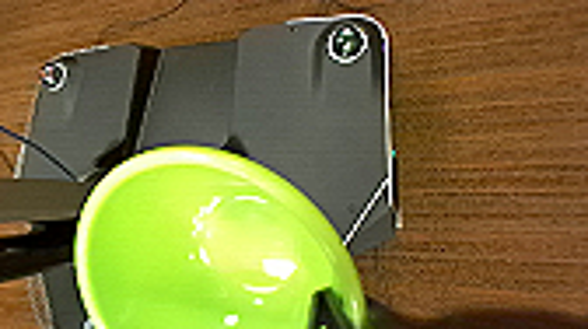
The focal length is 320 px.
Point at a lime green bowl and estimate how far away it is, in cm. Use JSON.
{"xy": [211, 250], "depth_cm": 15.7}
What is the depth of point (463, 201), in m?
0.57
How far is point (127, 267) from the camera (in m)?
0.14
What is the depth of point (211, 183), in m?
0.16
